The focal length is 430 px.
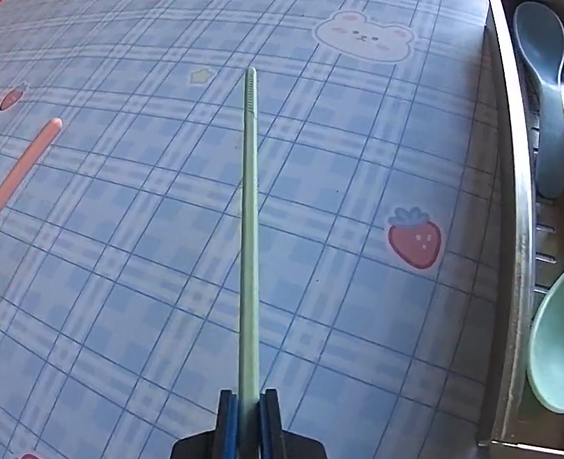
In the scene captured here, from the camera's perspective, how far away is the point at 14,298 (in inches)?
7.81

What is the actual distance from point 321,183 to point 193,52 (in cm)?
14.5

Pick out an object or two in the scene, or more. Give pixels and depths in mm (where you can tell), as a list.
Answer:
- blue plaid cloth [144,142]: 237 mm
- green chopstick [249,247]: 140 mm
- metal utensil tray [507,219]

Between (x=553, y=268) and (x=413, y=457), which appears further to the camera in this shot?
(x=553, y=268)

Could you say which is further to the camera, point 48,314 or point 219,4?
point 219,4

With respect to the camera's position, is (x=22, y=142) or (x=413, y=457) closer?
(x=413, y=457)

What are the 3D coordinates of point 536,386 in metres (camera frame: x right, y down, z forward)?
(0.093, 0.052, 0.126)

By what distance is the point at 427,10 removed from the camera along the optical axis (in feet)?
0.891

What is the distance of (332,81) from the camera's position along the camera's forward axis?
24.1 centimetres

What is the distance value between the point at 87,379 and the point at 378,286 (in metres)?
0.136

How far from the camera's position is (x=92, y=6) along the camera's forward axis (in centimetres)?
34.9

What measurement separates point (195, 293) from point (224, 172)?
0.066 meters

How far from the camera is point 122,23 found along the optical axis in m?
0.314

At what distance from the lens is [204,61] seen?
10.53 inches

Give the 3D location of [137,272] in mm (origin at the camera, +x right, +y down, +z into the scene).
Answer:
(-68, 19, 195)

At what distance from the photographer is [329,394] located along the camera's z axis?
15.7 cm

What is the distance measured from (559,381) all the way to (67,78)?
355mm

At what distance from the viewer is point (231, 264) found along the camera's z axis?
190 mm
